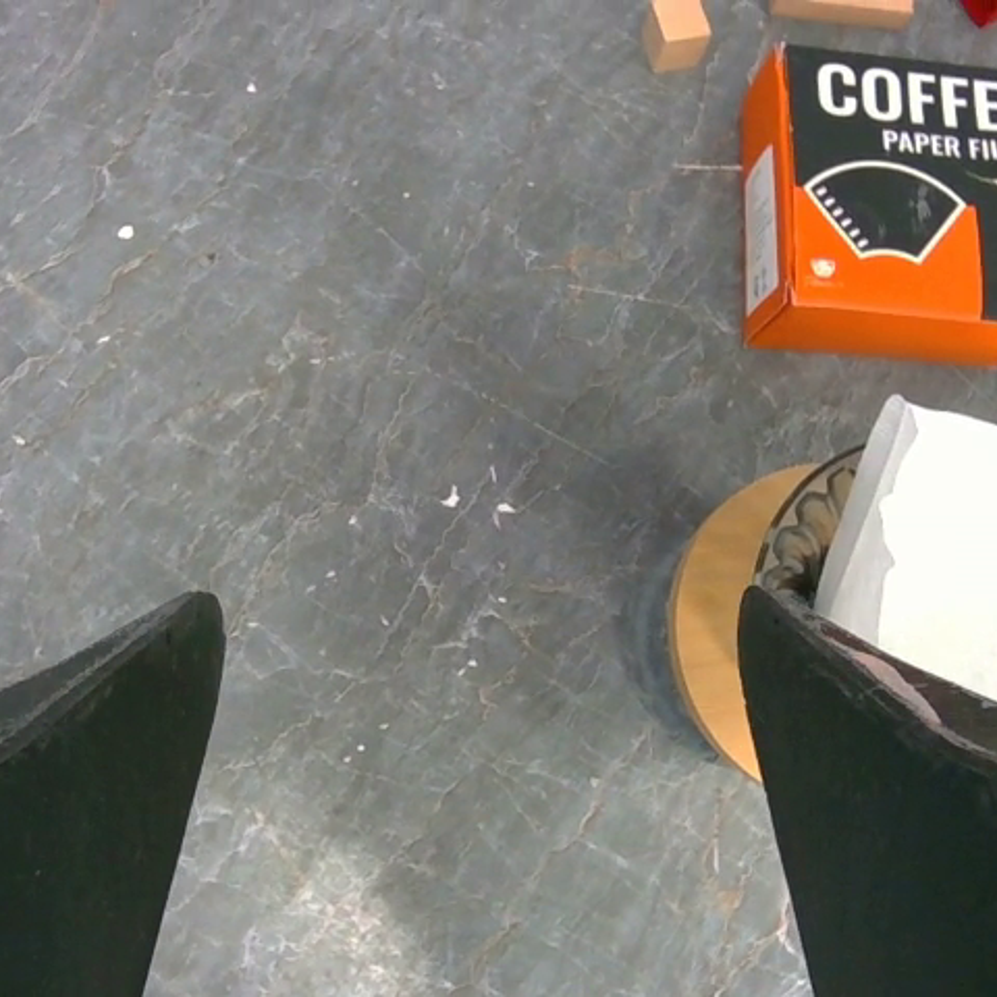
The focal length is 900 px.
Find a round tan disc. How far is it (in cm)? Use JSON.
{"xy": [715, 572], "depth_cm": 30.9}
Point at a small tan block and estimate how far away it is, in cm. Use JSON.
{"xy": [678, 46], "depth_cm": 45.3}
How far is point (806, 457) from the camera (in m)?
0.435
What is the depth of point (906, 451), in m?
0.231
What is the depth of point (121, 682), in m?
0.107
